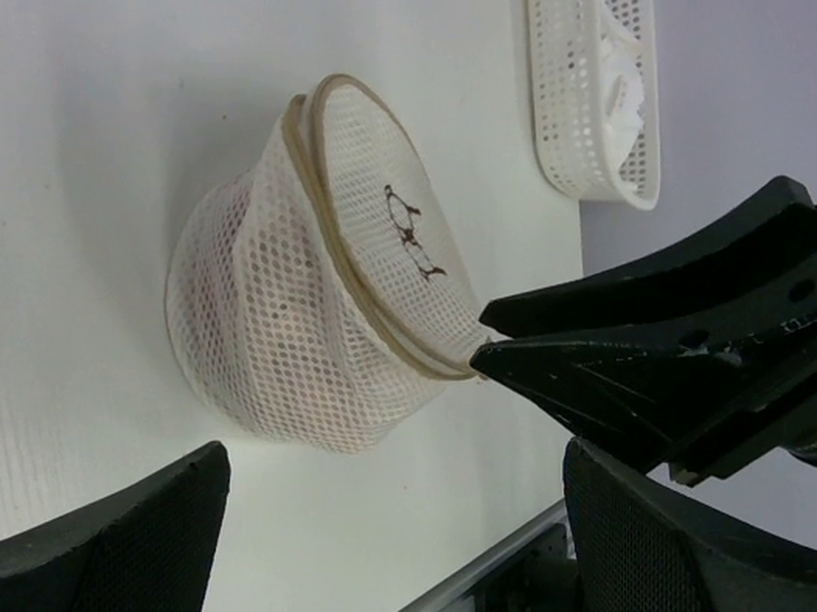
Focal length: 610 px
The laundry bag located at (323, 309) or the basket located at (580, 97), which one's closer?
laundry bag
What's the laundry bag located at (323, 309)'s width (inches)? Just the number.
6.6
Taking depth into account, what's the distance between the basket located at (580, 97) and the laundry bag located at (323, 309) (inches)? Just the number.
19.4
